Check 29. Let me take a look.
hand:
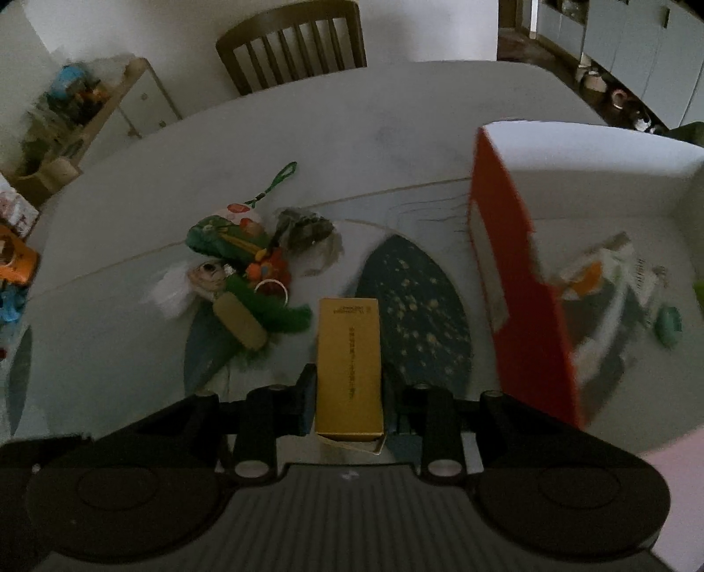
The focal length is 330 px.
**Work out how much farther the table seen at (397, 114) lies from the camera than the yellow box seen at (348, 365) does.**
Approx. 232 millimetres.

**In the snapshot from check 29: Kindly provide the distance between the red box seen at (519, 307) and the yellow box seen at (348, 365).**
Approx. 105 millimetres.

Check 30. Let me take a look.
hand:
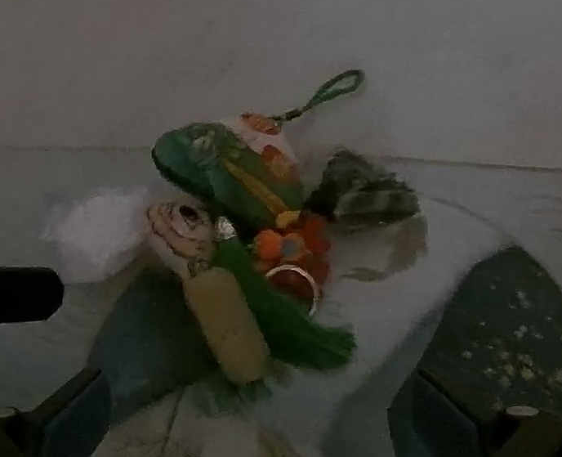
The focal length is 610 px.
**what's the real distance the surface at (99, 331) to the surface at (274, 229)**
Approx. 97 millimetres.

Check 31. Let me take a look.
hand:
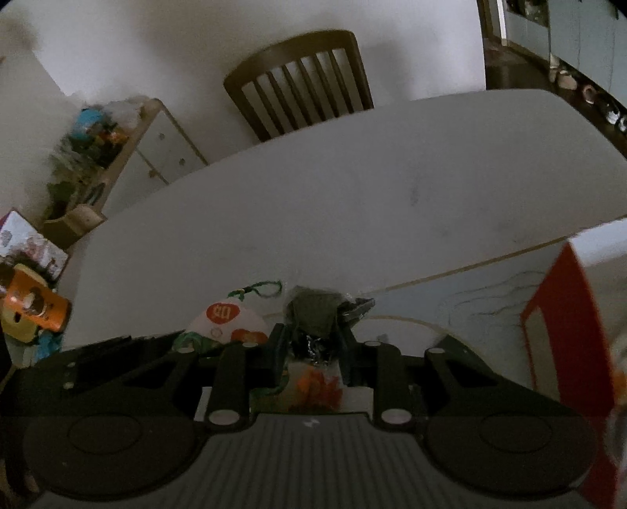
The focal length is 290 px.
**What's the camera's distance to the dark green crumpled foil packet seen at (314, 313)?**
Approx. 128 millimetres.

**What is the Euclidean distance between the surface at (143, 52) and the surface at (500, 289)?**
Approx. 1172 millimetres.

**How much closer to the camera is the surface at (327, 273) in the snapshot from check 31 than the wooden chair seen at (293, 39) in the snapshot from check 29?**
509 millimetres.

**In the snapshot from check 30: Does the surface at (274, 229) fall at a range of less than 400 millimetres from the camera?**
Yep.

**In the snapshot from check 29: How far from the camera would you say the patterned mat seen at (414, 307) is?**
Approx. 244 millimetres.

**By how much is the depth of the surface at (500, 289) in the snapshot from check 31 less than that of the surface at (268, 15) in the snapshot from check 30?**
228 millimetres.

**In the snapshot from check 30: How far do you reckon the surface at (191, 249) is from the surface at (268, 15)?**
Approx. 238 millimetres.

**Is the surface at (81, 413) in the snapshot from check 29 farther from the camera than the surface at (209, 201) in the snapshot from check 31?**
Nope.

